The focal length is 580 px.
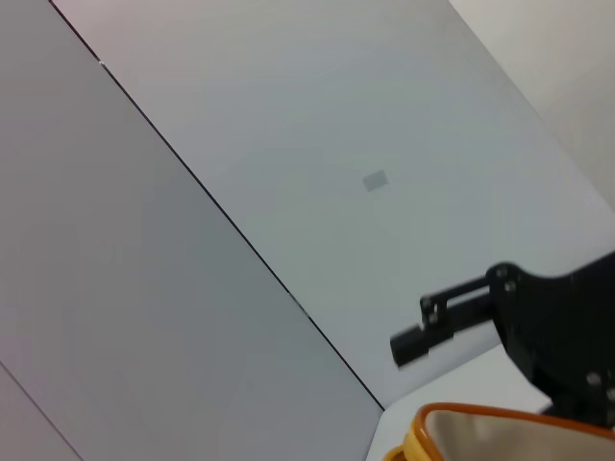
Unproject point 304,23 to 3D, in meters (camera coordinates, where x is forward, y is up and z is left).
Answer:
(0.743, 0.265, -0.004)

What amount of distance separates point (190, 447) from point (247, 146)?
40.7cm

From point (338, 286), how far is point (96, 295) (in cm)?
34.8

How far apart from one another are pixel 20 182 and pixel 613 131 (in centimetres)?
100.7

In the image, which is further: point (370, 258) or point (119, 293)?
point (370, 258)

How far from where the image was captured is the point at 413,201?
76.0cm

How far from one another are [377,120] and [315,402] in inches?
14.46

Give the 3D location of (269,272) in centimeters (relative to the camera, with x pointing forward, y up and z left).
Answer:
(83.9, -5.6, 4.5)

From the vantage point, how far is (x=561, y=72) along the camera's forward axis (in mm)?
1101

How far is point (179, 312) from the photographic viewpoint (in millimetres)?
658

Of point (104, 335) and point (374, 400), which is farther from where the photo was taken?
point (374, 400)

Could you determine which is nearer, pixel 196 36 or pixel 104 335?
pixel 104 335

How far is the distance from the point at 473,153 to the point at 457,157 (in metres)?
0.019

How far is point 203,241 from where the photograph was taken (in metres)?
0.765

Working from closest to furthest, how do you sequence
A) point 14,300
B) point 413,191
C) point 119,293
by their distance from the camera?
point 14,300 → point 119,293 → point 413,191

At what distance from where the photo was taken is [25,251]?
1.816 feet

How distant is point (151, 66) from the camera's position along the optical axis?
2.677 feet

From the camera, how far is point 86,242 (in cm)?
61.5

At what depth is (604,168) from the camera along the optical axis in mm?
1110

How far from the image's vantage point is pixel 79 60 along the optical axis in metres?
0.785

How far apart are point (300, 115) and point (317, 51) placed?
8.4cm

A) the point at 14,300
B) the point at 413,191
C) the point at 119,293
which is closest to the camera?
the point at 14,300

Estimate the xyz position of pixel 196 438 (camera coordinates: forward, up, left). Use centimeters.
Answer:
(57.5, -20.1, 10.2)
